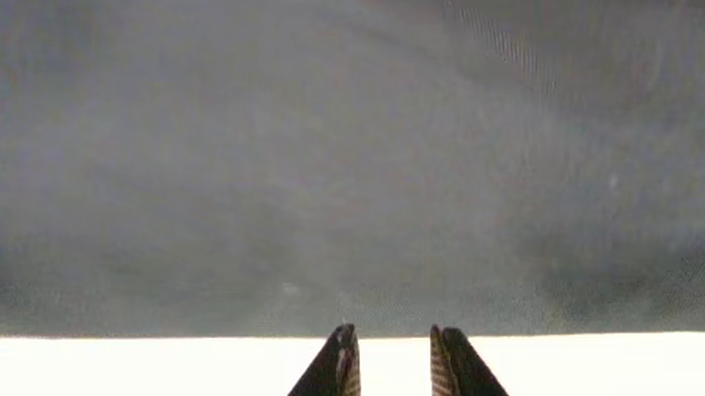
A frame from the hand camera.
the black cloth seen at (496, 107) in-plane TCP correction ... Right by 25 mm, up by 25 mm.
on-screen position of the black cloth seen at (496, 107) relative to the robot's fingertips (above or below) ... Above.
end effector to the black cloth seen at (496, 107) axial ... 67 mm.
